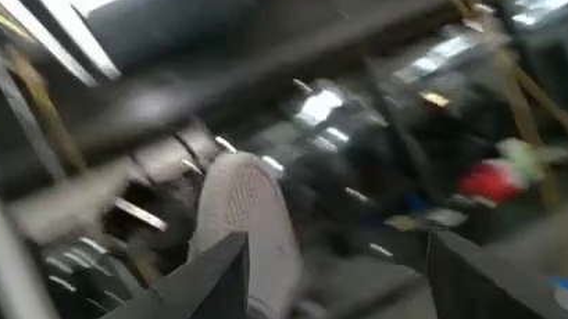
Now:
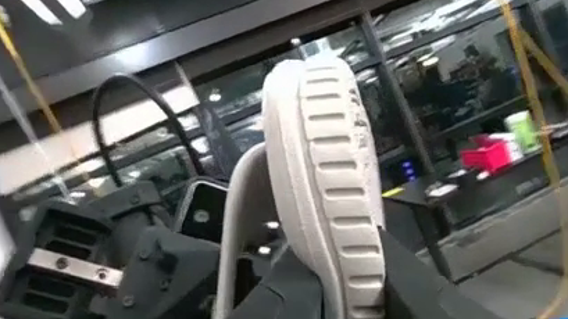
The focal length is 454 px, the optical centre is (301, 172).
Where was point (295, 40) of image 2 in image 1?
[300, 85]
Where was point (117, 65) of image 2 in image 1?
[141, 118]
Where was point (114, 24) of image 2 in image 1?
[140, 82]
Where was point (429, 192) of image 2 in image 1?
[436, 220]
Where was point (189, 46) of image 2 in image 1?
[204, 95]
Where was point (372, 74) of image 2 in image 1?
[376, 113]
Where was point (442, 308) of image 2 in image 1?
on the gripper
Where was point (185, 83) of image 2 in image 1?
[201, 130]
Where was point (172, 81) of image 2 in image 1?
[189, 128]
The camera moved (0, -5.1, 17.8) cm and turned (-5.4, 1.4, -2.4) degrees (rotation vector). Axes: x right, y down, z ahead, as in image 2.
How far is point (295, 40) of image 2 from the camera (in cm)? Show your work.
Same point in image 1: (300, 85)
Lens distortion: small
With the camera's turn undone = (300, 85) rotated by (5.4, -1.4, 2.4) degrees = (293, 39)
Parallax in x = 293 - 295 = -2 px, too small to triangulate
Estimated depth: about 392.7 cm
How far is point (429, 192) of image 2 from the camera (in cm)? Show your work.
Same point in image 1: (436, 220)
Lens distortion: small
With the camera's turn undone = (436, 220) rotated by (5.4, -1.4, 2.4) degrees = (422, 182)
Parallax in y = 182 - 192 = -10 px
Pixels from centre = 182 - 172 = 10 px
Depth = (focal length * move down - pixels from centre * move ahead) / parallax = (454 * (-5.1) - 10 * 17.8) / (-10) = (-2315.4 - 178) / (-10) = -2493.4 / (-10) = 249.3 cm
